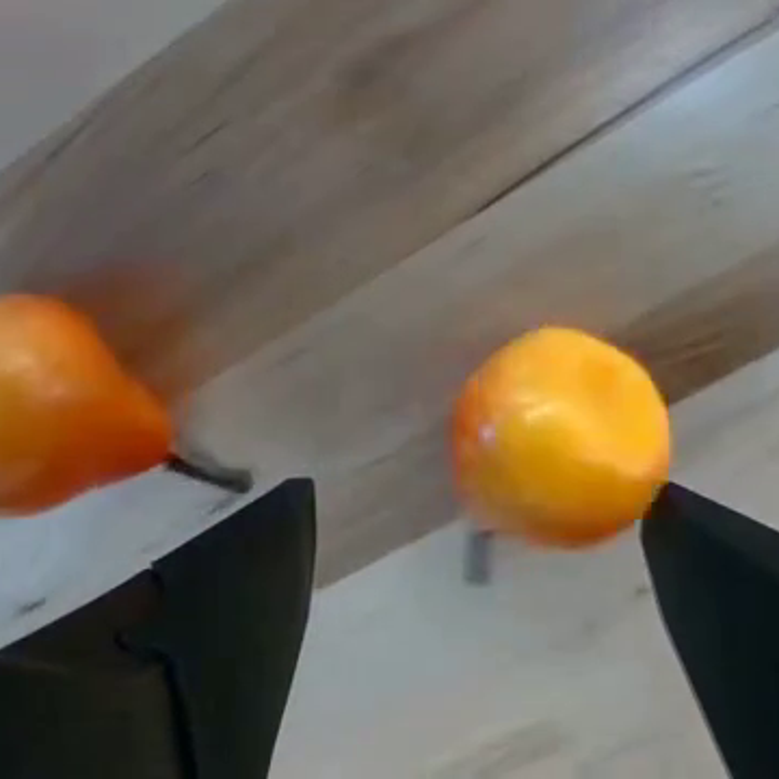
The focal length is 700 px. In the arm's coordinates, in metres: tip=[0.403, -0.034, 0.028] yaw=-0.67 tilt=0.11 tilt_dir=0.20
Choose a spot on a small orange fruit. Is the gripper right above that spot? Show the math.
Small orange fruit: pixel (561, 420)
Where the gripper would land: (478, 517)
Error right in the image ≈ 0.009 m
Error up in the image ≈ 0.020 m
Image right, in the arm's axes = (cos(yaw), sin(yaw)) = (cos(-0.67), sin(-0.67)) = (0.784, -0.621)
Image up, in the arm's axes = (-sin(yaw), cos(yaw)) = (0.621, 0.784)
Move = error right * image right + error up * image up = 0.009 * (0.784, -0.621) + 0.020 * (0.621, 0.784) = (0.019, 0.010) m
New position = tip + move = (0.403, -0.034) + (0.019, 0.010) = (0.422, -0.024) m
Distance to move = sqrt(0.019^2 + 0.010^2) = 0.021 m
Lined up (within 0.02 m)? 0.021 >= 0.02, so no
